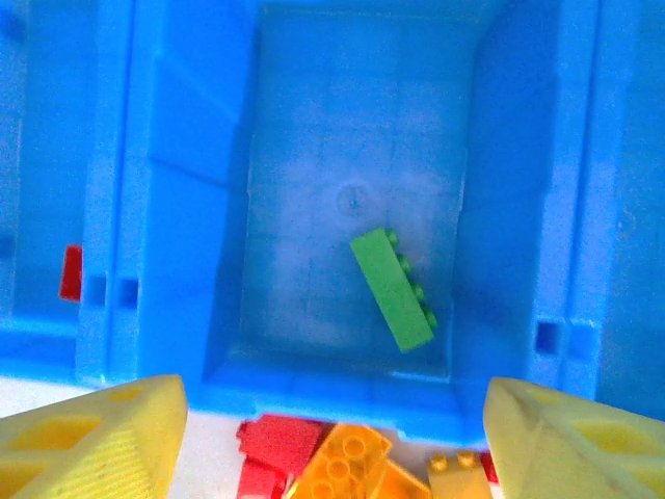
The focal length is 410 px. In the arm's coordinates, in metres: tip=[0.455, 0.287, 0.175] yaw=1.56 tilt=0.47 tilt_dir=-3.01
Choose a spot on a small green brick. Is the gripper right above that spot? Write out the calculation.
Small green brick: pixel (384, 267)
Going straight down, the gripper lands at: (353, 306)
Error right in the picture ~ 0.017 m
Error up in the picture ~ 0.024 m
Picture right, in the arm's axes = (cos(yaw), sin(yaw)) = (cos(1.56), sin(1.56)) = (0.011, 1.000)
Picture up, in the arm's axes = (-sin(yaw), cos(yaw)) = (-1.000, 0.011)
Move = error right * picture right + error up * picture up = 0.017 * (0.011, 1.000) + 0.024 * (-1.000, 0.011) = (-0.024, 0.017) m
New position = tip + move = (0.455, 0.287) + (-0.024, 0.017) = (0.431, 0.304) m
Length of the move = sqrt((-0.024)**2 + 0.017**2) = 0.029 m
Lined up (within 0.02 m)? 0.029 >= 0.02, so no
